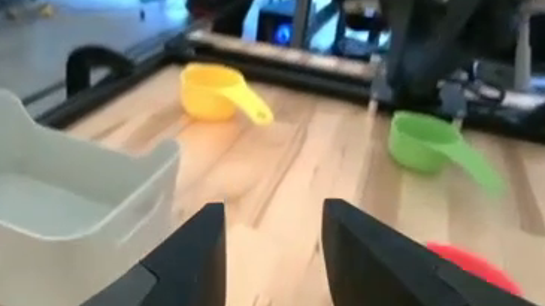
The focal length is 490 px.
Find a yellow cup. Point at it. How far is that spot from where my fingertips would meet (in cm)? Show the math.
Where the fingertips would meet: at (273, 222), depth ≈ 11.0 cm
Yellow cup: at (215, 90), depth ≈ 56.5 cm
Ahead = object depth - fingertip depth = 56.5 - 11.0 = 45.5 cm
Right of the fingertips ≈ -2.5 cm
Down from the fingertips ≈ -7.4 cm
Distance = √(ahead² + right² + down²) = √(45.5² + (-2.5)² + (-7.4)²) = 46.2 cm
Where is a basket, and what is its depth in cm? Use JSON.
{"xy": [23, 212], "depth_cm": 39.7}
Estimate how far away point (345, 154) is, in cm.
54.2
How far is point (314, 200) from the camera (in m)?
0.454
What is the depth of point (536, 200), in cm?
48.9
